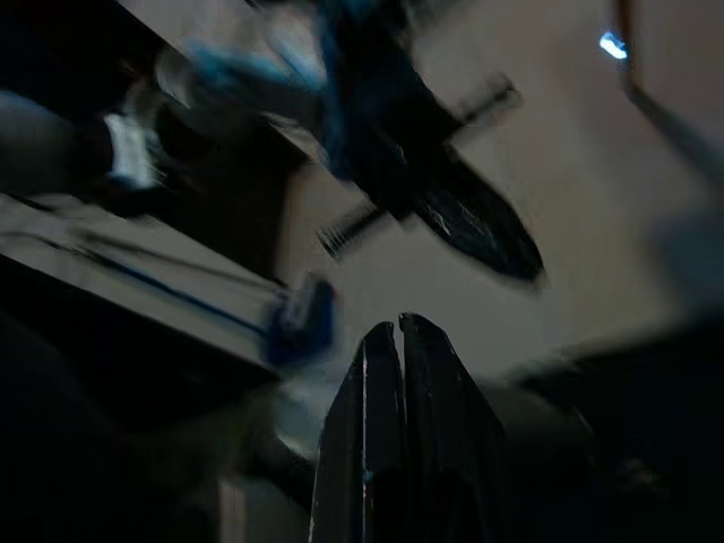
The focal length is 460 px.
Q1. What is the distance between the camera and the surface at (318, 464)?
A: 0.07 m
B: 0.04 m
A1. A

Q2. How far away from the viewer does the surface at (97, 179) sit?
A: 0.83 m
B: 0.34 m
C: 0.53 m
A2. B

Q3. Checking: how far is the surface at (663, 233) from my camera right now?
A: 0.89 m
B: 0.43 m
C: 0.62 m
D: 0.30 m
A3. A

